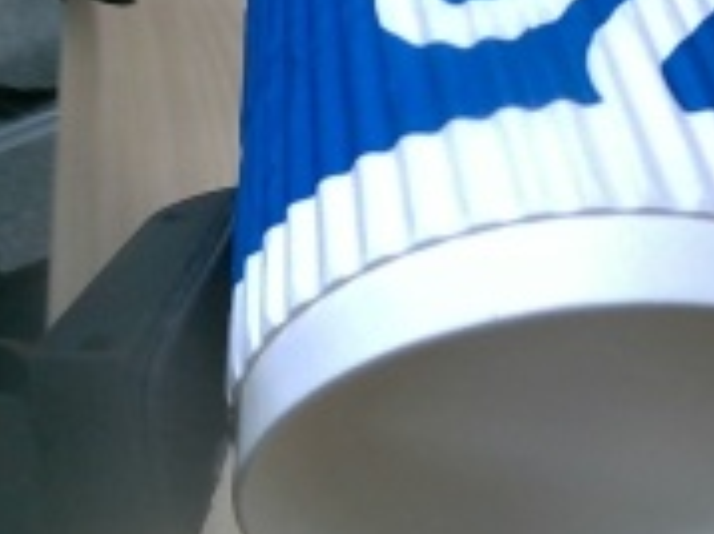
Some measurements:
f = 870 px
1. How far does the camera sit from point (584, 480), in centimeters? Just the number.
7.1
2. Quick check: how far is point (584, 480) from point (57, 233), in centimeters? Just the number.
22.5
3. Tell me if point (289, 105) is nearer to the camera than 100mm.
yes
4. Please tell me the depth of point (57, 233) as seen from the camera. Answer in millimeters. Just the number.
267
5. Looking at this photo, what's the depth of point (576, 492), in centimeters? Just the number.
7.2
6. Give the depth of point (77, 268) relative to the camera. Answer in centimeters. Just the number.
25.5
